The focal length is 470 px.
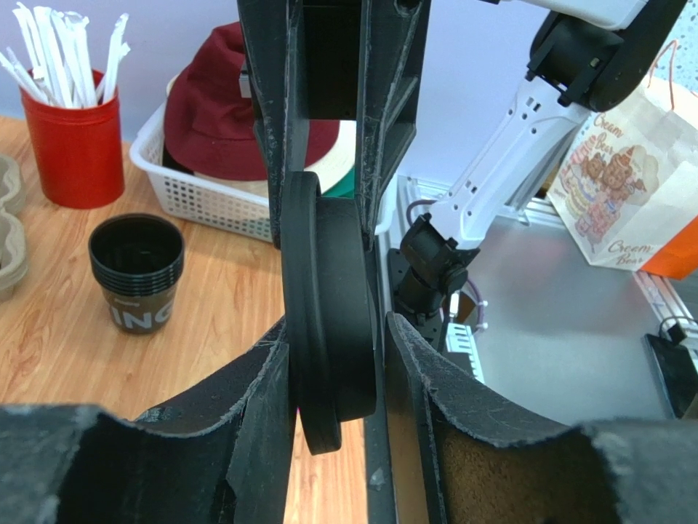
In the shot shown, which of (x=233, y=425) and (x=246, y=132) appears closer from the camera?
(x=233, y=425)

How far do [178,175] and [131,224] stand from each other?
11.8 centimetres

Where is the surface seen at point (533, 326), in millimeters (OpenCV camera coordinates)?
(280, 98, 720)

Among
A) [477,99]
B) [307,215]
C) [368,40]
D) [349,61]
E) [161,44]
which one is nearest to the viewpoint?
[307,215]

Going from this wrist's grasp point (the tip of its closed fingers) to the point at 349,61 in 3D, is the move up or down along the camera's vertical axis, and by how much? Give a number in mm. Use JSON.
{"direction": "up", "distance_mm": 101}

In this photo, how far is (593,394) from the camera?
2.159 ft

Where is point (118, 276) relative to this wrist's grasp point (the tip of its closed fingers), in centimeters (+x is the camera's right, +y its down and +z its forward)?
(-21.4, -0.6, 29.0)

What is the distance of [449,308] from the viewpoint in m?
0.670

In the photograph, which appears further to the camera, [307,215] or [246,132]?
[246,132]

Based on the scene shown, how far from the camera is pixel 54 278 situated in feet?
1.816

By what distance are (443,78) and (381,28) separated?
664mm

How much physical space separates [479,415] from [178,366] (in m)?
0.505

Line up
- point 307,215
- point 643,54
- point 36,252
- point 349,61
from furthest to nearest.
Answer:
point 36,252, point 643,54, point 349,61, point 307,215

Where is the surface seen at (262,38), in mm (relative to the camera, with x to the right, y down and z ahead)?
(-28, -73, 153)

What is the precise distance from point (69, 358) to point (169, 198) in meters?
0.240

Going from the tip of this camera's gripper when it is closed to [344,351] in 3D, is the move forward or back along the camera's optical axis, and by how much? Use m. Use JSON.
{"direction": "back", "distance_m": 0.027}

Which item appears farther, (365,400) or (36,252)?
(36,252)

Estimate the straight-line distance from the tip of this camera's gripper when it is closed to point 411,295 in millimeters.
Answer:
498

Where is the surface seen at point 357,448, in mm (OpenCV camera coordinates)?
(9, 204, 513)

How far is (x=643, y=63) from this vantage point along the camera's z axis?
1.380 feet

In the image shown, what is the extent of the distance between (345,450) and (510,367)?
0.897 ft

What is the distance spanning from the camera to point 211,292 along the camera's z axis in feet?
1.974

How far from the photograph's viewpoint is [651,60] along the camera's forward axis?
42.0 centimetres

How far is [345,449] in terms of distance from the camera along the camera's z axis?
510 millimetres

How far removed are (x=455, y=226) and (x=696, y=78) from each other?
82.35 inches

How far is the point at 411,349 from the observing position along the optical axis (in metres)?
0.109

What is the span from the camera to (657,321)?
2.665ft
